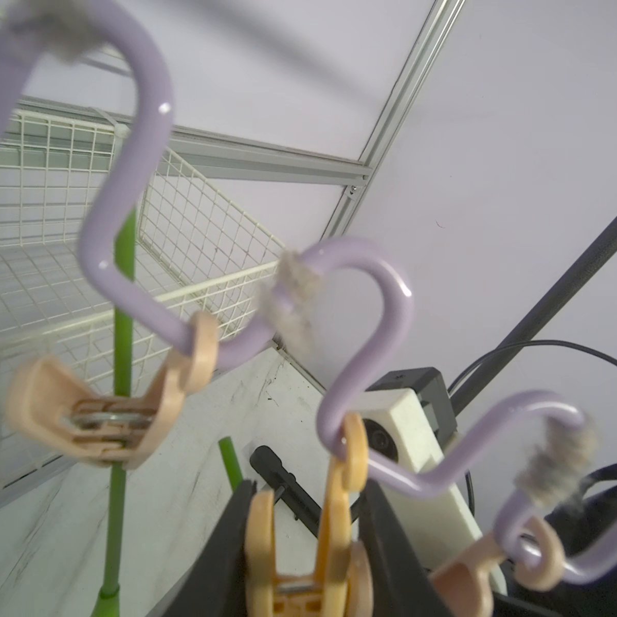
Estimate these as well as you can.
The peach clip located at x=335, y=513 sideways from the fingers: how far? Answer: 0.2 in to the right
